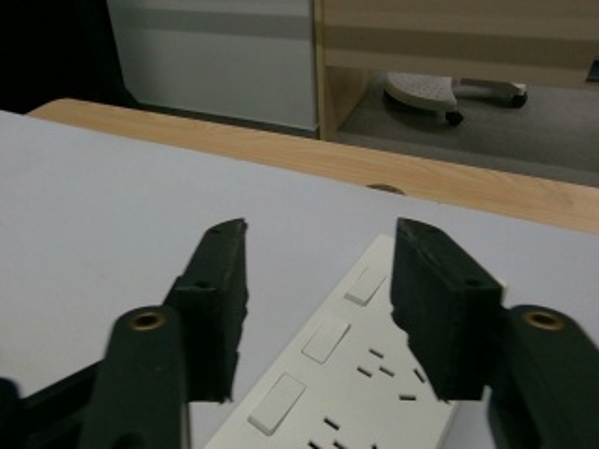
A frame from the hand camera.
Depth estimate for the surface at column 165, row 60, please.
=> ~158.3 cm.
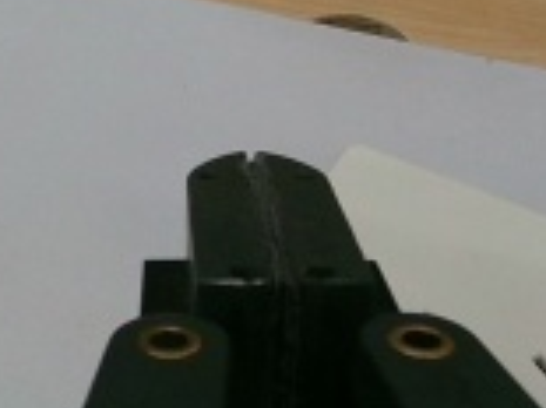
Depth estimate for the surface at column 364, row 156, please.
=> ~20.8 cm.
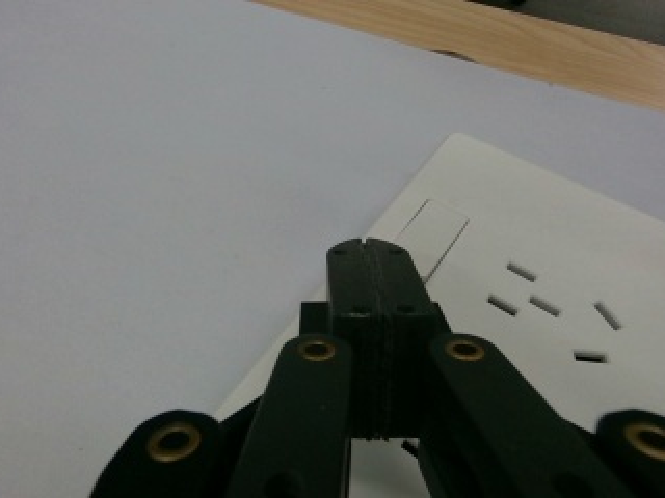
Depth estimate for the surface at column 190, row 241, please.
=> ~15.9 cm.
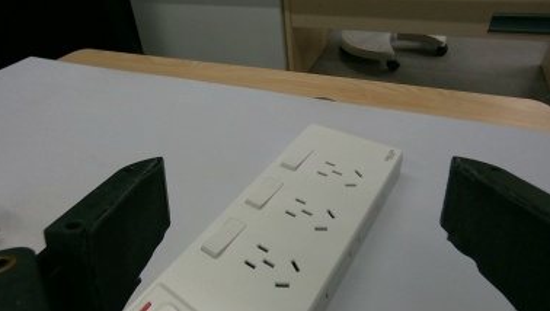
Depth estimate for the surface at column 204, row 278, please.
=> ~18.3 cm.
